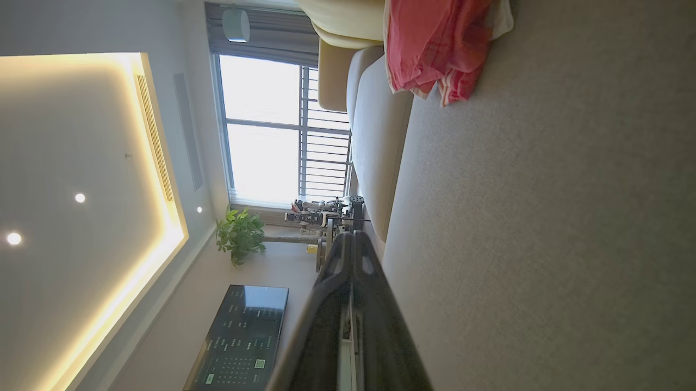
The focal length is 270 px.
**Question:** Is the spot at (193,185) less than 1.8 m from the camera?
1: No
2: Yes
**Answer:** 1: No

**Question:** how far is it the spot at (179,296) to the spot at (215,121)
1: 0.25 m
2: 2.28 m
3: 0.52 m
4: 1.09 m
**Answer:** 2: 2.28 m

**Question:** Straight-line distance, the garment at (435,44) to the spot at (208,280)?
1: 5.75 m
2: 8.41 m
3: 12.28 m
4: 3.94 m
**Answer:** 4: 3.94 m

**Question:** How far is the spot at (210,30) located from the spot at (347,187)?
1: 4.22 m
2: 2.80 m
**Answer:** 2: 2.80 m

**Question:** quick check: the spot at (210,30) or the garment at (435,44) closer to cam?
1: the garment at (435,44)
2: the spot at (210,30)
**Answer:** 1: the garment at (435,44)

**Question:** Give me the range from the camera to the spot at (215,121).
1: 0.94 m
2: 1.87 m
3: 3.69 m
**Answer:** 3: 3.69 m

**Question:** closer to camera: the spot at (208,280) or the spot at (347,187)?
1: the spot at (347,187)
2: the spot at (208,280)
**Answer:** 2: the spot at (208,280)

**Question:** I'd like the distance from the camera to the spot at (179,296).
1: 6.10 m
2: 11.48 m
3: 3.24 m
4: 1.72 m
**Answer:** 3: 3.24 m

